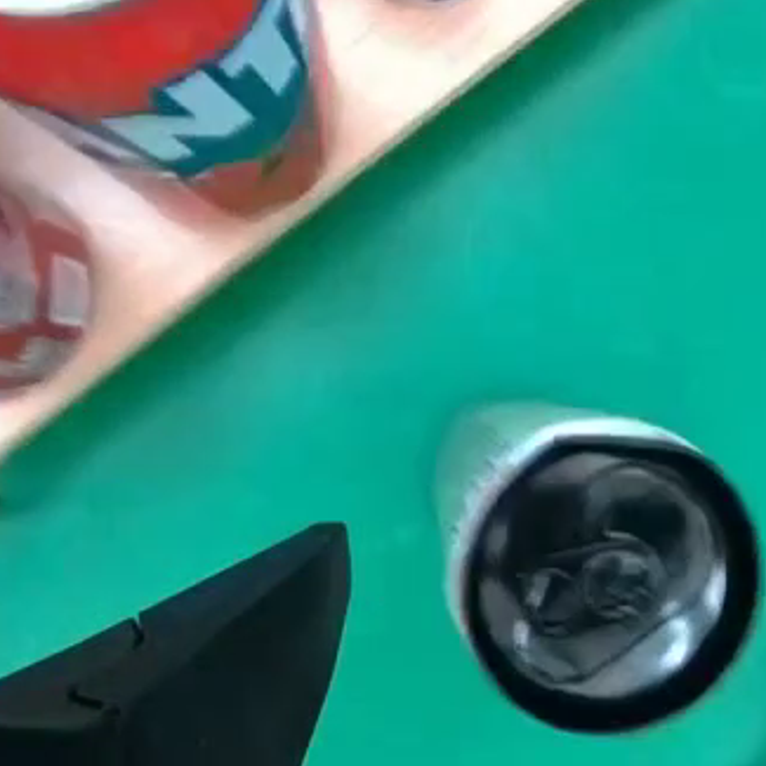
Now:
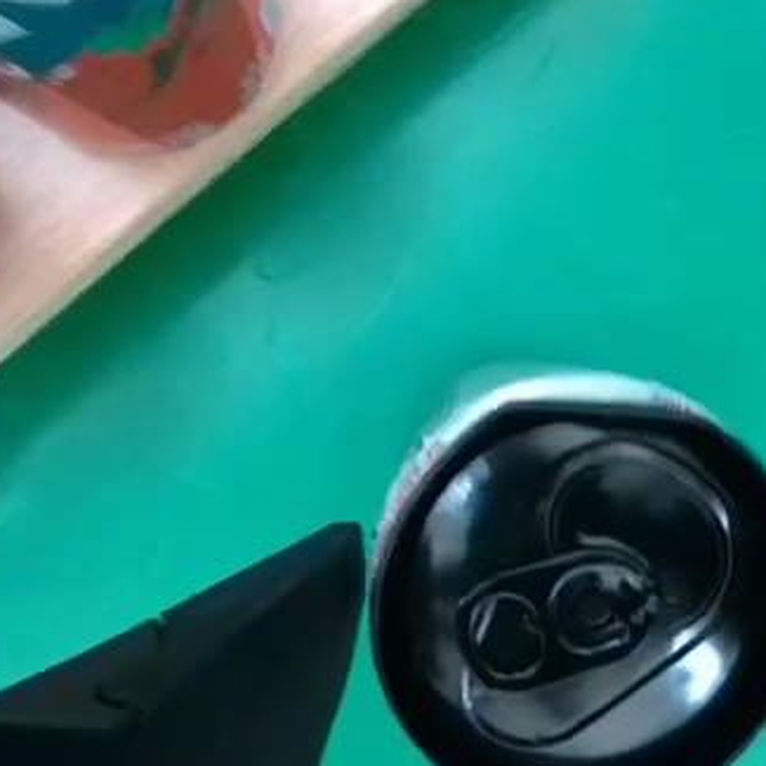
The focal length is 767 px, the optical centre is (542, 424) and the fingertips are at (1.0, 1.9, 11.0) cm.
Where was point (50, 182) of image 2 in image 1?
[140, 243]
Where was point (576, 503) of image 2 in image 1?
[602, 508]
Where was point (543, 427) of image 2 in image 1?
[571, 455]
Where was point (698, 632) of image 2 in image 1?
[679, 608]
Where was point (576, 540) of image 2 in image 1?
[603, 534]
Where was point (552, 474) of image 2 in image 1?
[586, 487]
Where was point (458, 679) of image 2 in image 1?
[513, 629]
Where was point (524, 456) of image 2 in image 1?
[566, 474]
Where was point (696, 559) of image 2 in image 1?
[681, 553]
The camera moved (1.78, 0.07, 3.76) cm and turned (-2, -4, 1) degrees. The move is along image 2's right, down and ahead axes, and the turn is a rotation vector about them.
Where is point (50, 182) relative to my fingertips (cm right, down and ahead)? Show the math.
In image 1: (140, 243)
Lens distortion: small
Without the rotation = (140, 243) rotated by (2, 4, -1) degrees = (200, 227)
Disparity in x = 200 - 50 = 150 px
Pixels from centre = 200 - 542 = -342 px
Depth = (focal length * move right - pixels from centre * move ahead) / disparity = (767 * 1.78 - (-342) * 3.76) / 150 = (1365.26 - (-1285.92)) / 150 = 2651.18 / 150 = 17.7 cm
Right of the camera: about -11.5 cm
Down from the camera: about -5.7 cm
From the fingertips = (right, down, depth) - fingertips = (-11.5, -5.7, 17.7) - (1.0, 1.9, 11.0) = (-12.5, -7.6, 6.7) cm
Between the fingers? no
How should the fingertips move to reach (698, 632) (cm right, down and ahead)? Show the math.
In image 1: (679, 608)
Lens distortion: small
Without the rotation = (679, 608) rotated by (2, 4, -1) degrees = (737, 580)
Disparity in y = 580 - 632 = -52 px
Pixels from centre = 580 - 424 = 156 px
Depth = (focal length * move down - pixels from centre * move ahead) / disparity = (767 * 0.07 - 156 * 3.76) / (-52) = (53.69 - 586.56) / (-52) = -532.87 / (-52) = 10.2 cm
Right of the camera = (x - centre x) * depth / focal length = (698 - 542) * 10.2 / 767 = 2.1 cm
Down from the camera = (y - centre y) * depth / focal length = (632 - 424) * 10.2 / 767 = 2.8 cm
From the fingertips = (right, down, depth) - fingertips = (2.1, 2.8, 10.2) - (1.0, 1.9, 11.0) = (1.1, 0.9, -0.8) cm
Between the fingers? yes
